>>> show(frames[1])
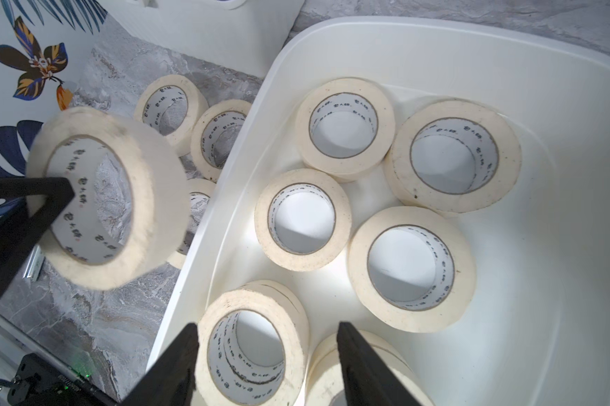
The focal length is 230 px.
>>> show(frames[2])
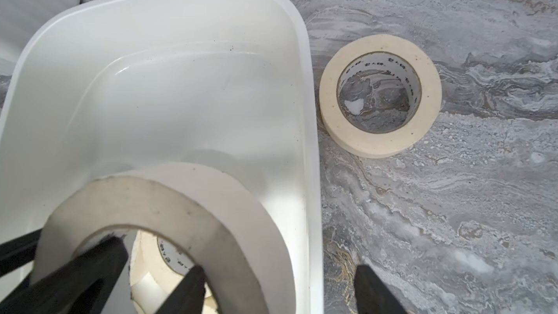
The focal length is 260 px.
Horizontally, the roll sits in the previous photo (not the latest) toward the left.
